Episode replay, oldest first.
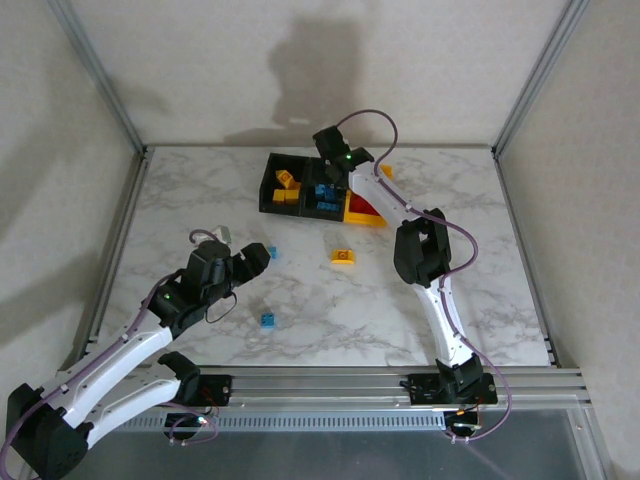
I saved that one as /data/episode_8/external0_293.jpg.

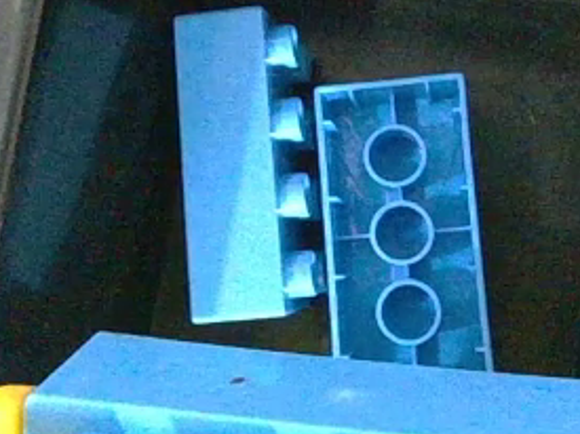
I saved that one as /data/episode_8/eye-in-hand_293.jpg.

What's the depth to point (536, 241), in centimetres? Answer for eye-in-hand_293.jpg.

About 18 centimeters.

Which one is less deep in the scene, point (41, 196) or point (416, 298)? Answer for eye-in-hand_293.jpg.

Point (41, 196).

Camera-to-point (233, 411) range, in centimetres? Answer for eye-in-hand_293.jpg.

About 8 centimeters.

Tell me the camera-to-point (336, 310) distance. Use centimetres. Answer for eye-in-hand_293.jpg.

About 17 centimeters.

